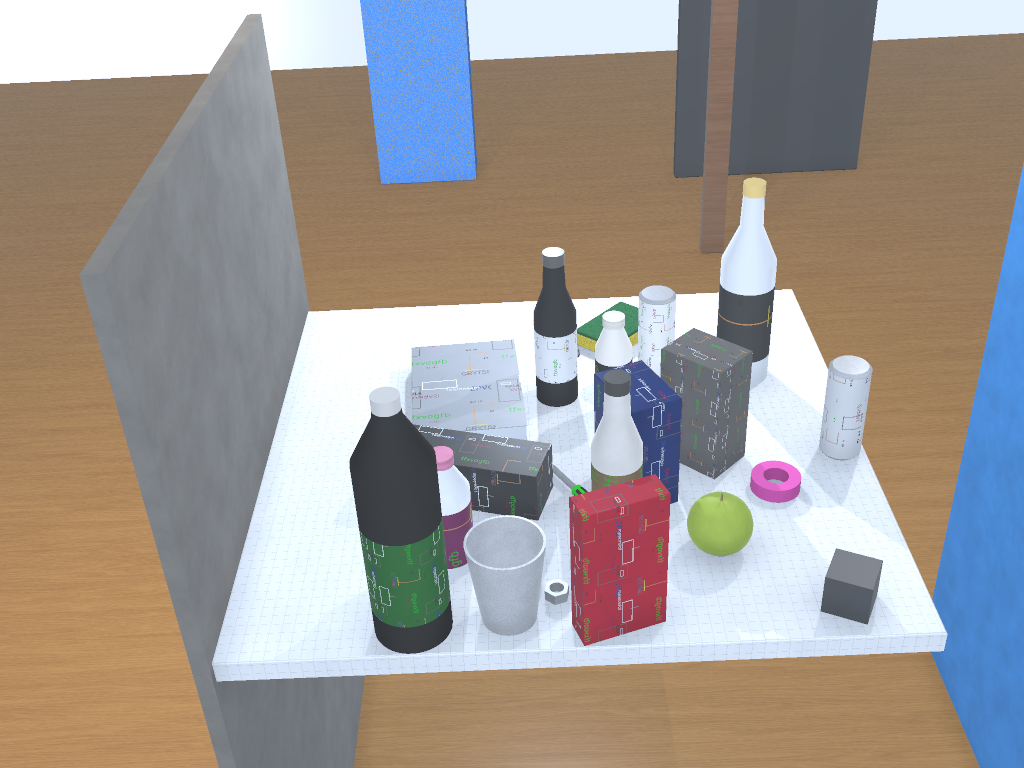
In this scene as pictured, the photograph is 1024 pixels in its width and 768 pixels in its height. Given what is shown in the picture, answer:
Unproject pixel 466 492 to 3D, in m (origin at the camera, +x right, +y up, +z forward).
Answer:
(-0.052, -0.123, 1.309)

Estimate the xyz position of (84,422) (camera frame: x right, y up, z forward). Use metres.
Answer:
(-1.173, -0.106, 3.161)

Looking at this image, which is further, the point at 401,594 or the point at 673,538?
the point at 673,538

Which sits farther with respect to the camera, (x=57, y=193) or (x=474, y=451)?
(x=57, y=193)

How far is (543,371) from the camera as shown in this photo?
5.313 feet

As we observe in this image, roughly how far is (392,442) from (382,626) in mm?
241

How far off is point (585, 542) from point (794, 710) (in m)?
1.24

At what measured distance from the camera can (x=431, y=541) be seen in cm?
119.1

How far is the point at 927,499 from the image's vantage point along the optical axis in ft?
8.94

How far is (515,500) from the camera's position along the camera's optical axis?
1.43 meters

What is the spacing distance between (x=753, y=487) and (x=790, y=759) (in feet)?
2.94

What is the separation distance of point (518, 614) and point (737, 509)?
0.940 feet

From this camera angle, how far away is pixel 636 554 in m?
1.21

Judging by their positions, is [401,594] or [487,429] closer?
[401,594]

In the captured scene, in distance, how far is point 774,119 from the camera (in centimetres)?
424.0

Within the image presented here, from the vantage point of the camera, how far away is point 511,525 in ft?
4.20

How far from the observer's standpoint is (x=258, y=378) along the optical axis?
1538mm
